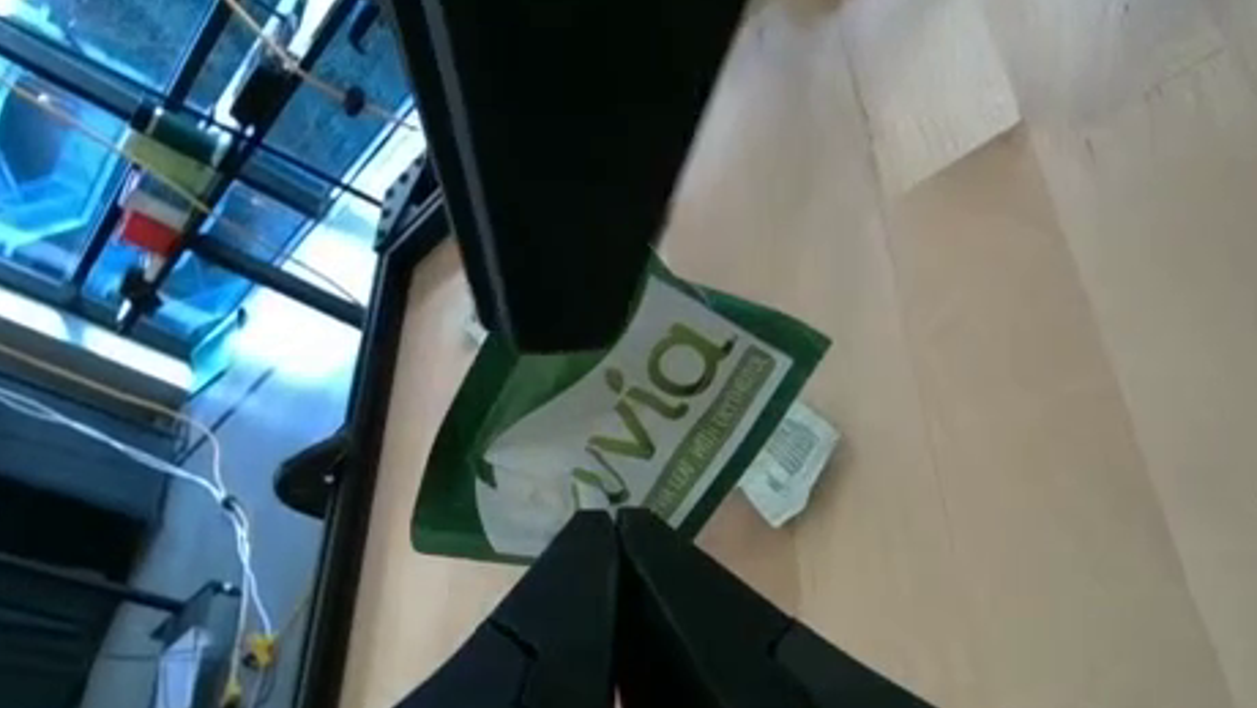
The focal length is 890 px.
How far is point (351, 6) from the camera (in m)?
1.701
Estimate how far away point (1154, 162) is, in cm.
22.0
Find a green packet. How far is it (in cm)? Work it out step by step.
Pixel: (624, 427)
Opposite edges: (475, 364), (723, 496)
Size in the image = sqrt((723 - 475)**2 + (496 - 364)**2) = 281 px
Actual size ~ 3.9 cm
Depth = focal length * actual size / size in the image = 890 * 3.9 / 281 = 12.4 cm
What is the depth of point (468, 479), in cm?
12.8
